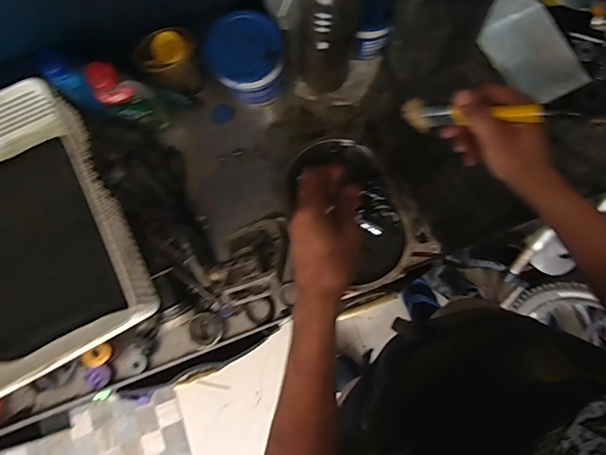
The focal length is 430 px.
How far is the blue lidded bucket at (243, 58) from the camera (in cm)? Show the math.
Endpoints: (246, 10), (246, 105)
Real size ≈ 13.5 cm
Size in pixels = 105 - 10 = 95 px
Depth = focal length * real size / size in pixels = 430 * 13.5 / 95 = 61.1 cm
